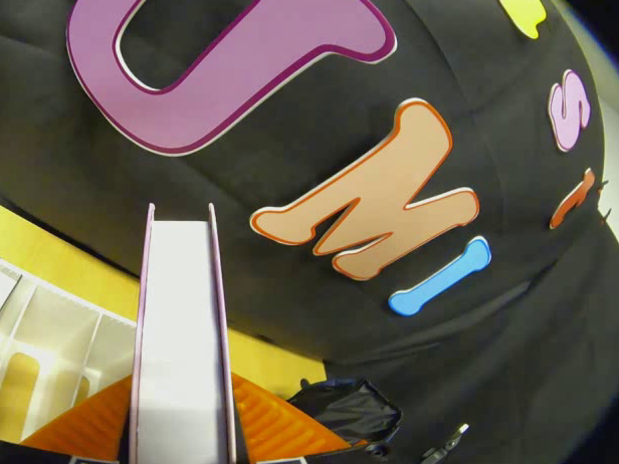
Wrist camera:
Question: Report the depth value at the white plastic slotted bookshelf located at (16, 358).
Answer: ~11.0 inches.

Question: How far off is the surface at (287, 112) from whoever took this picture?
Answer: ~14.1 inches.

Question: Which sits closer to the camera, the surface at (421, 337) or the surface at (141, 365), in this frame?
Answer: The surface at (141, 365).

Question: Estimate how far from the lens the surface at (297, 259) is.
Answer: ~21.5 inches.

